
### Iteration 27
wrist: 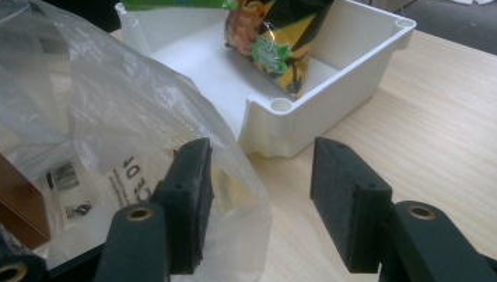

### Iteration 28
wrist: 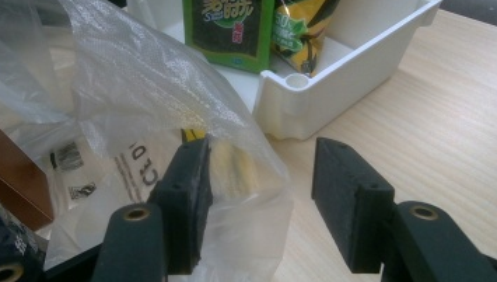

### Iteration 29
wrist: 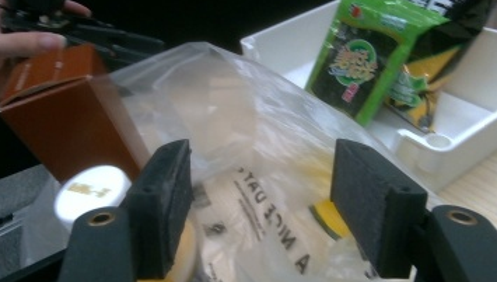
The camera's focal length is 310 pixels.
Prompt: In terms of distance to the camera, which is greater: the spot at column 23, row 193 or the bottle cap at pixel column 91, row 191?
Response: The spot at column 23, row 193.

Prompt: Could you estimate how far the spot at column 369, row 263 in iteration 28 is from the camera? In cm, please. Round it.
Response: About 8 cm.

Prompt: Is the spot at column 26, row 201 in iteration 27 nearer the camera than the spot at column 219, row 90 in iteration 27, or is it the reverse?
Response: The spot at column 26, row 201 in iteration 27.

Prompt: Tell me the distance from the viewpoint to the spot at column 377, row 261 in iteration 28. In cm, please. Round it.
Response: About 8 cm.

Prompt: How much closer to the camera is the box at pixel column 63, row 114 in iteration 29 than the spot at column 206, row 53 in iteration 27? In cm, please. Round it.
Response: 27 cm.

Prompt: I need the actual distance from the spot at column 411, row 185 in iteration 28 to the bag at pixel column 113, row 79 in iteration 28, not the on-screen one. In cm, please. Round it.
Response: About 23 cm.

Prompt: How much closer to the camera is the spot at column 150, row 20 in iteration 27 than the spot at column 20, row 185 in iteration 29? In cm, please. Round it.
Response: 99 cm.

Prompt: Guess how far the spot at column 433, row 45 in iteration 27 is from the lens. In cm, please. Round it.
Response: About 41 cm.

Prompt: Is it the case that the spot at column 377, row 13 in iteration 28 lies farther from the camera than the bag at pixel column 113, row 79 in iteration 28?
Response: Yes.

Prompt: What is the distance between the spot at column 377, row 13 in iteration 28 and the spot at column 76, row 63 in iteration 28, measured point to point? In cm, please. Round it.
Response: About 30 cm.

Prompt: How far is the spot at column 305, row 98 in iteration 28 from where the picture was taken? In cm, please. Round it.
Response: About 22 cm.

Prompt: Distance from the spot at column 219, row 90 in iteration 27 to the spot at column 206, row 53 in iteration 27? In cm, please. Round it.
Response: About 9 cm.

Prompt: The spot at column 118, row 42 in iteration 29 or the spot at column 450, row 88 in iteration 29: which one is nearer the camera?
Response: The spot at column 118, row 42 in iteration 29.

